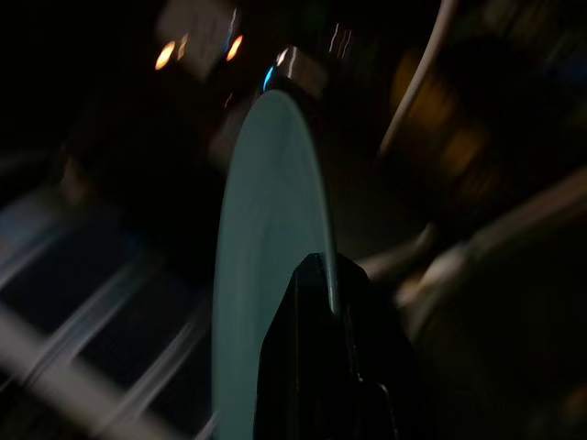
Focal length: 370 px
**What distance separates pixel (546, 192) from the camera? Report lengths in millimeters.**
341 millimeters or so.

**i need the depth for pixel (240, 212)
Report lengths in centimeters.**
Close to 22.1 centimeters.

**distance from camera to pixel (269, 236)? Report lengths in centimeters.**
19.0 centimeters.

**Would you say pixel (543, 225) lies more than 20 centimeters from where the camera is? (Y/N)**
Y.

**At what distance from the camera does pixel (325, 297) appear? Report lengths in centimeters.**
Close to 7.9 centimeters.

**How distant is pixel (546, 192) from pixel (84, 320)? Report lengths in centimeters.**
Looks like 51.3 centimeters.

